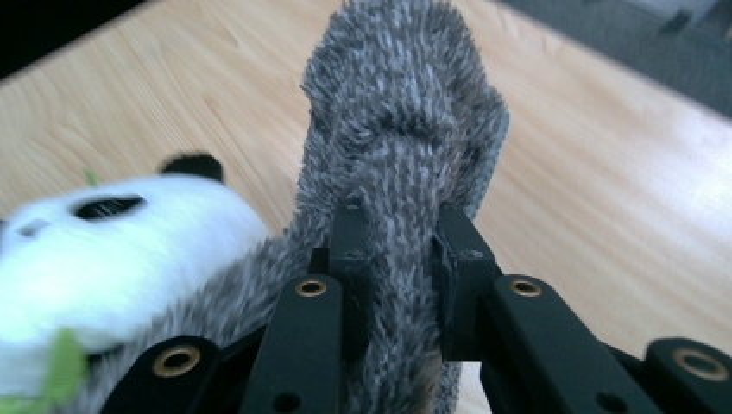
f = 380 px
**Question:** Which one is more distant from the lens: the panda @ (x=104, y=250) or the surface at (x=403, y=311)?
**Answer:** That's the panda @ (x=104, y=250).

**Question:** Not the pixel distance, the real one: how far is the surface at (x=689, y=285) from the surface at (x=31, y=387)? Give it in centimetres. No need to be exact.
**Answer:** About 30 centimetres apart.

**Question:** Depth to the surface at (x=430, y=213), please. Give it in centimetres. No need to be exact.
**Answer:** It's roughly 9 centimetres from the lens.

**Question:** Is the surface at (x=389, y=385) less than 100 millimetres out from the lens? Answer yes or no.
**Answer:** Yes.

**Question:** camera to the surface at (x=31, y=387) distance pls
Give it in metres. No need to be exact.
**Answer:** Its depth is about 0.12 metres.

